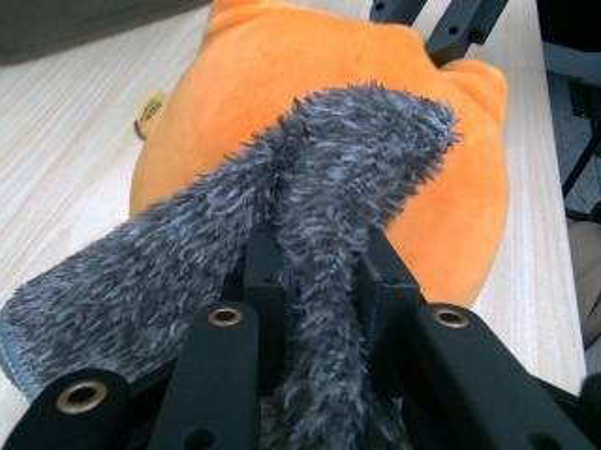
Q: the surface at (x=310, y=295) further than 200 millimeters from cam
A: No.
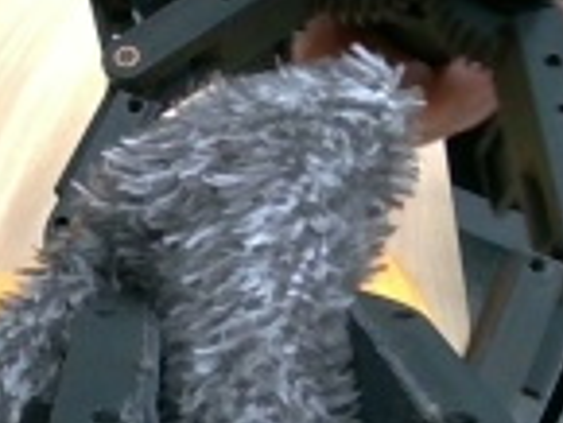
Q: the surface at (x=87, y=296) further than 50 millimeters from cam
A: Yes.
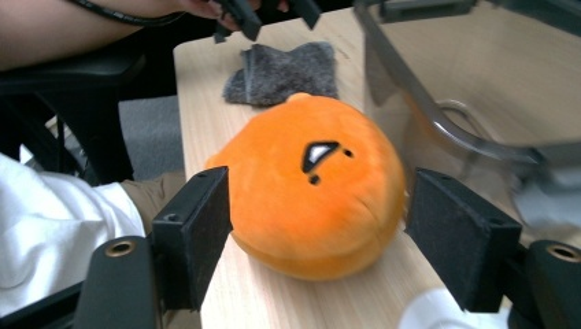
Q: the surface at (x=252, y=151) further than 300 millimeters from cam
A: No.
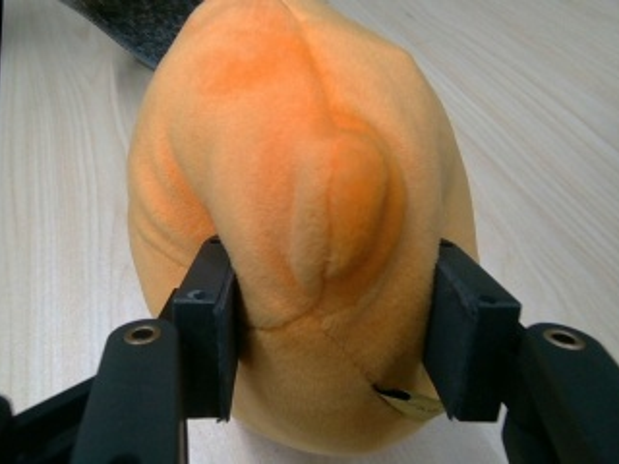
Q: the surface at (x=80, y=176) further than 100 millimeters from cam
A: Yes.
